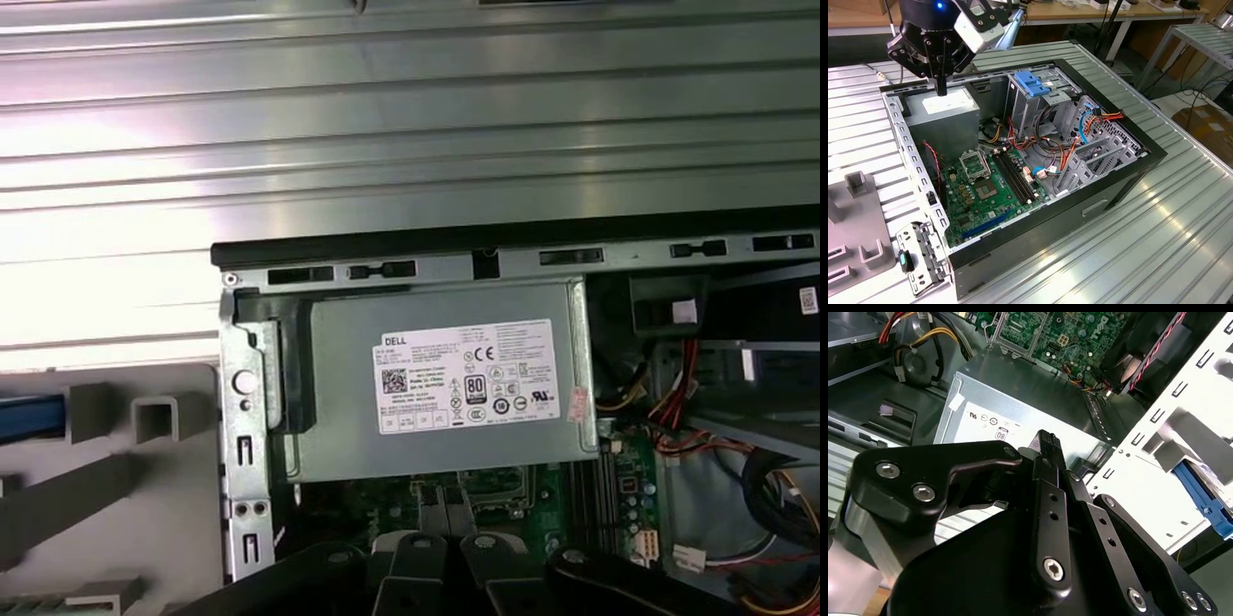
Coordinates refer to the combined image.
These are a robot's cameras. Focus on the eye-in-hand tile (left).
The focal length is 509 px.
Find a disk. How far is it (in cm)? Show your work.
Position in the image: (28, 417)
Edges: (31, 396), (34, 438)
Span in pixels = √((34 − 31)² + (438 − 396)²) = 42 px
True span ≈ 2.5 cm
Depth = focal length × true span / span in pixels = 509 × 2.5 / 42 = 30.3 cm
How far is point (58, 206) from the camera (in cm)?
37.6
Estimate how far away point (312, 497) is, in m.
0.346
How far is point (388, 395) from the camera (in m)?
0.215
